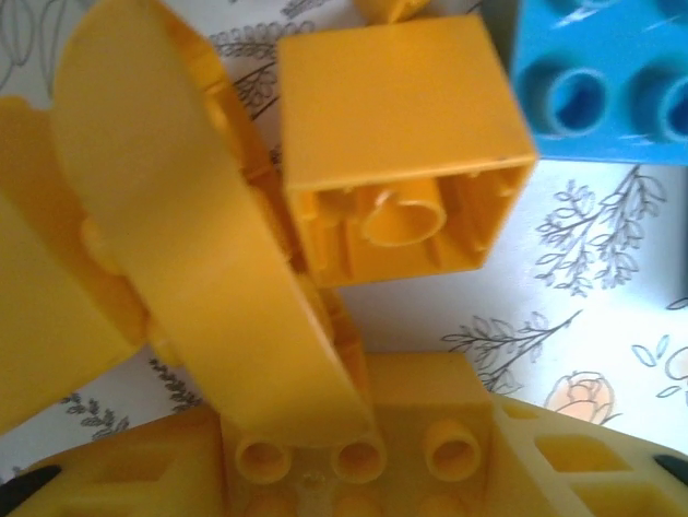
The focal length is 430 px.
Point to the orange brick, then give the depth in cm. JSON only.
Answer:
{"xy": [399, 150], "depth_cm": 5.2}

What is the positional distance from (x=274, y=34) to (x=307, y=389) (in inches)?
2.39

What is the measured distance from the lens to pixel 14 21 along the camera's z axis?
0.242 feet

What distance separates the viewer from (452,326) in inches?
3.58

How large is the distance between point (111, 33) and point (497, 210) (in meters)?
0.054

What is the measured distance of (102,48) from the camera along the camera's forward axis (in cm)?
4.6

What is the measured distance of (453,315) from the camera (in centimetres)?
9.0

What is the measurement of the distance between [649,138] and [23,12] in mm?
104

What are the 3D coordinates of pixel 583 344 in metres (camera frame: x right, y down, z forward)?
(0.053, 0.019, 0.093)

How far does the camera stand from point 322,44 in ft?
0.203

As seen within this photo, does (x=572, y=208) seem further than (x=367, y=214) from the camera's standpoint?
Yes

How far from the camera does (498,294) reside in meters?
0.089

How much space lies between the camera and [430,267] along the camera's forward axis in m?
0.078

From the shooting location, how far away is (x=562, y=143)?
0.063m

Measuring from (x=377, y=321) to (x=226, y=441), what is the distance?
0.037 meters

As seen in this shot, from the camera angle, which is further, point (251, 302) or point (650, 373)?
point (650, 373)

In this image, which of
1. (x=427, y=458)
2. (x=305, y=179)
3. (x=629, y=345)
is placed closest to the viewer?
(x=305, y=179)

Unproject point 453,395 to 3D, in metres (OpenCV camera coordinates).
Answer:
(0.020, 0.024, 0.076)
